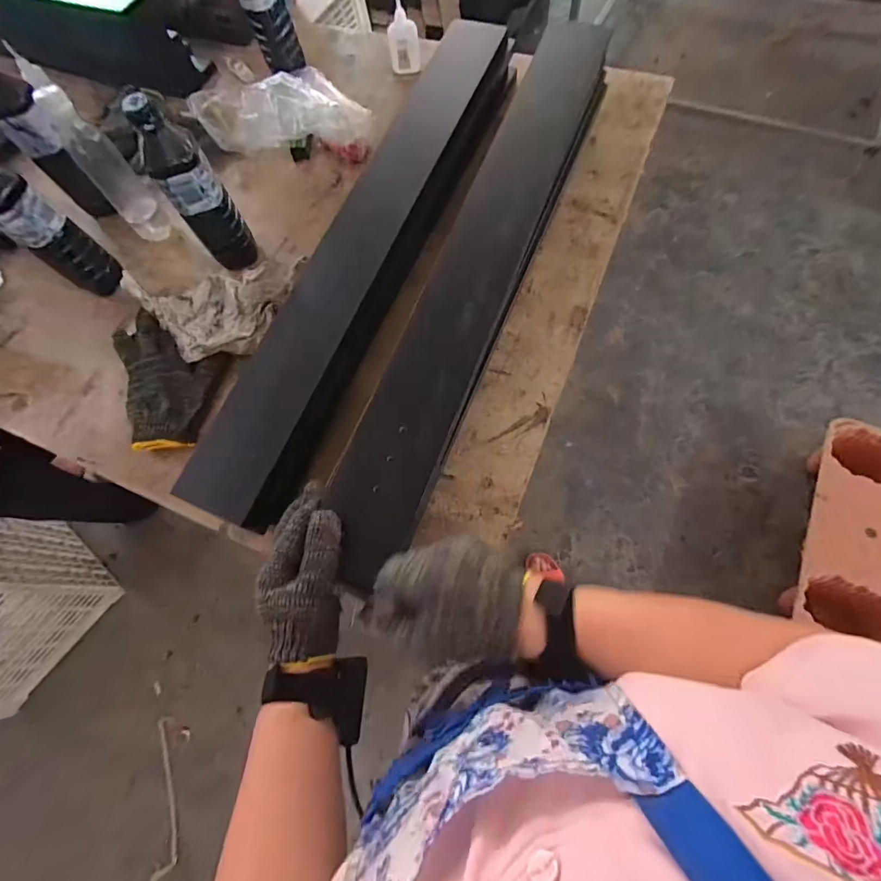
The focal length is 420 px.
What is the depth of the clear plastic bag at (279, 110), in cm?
67.3
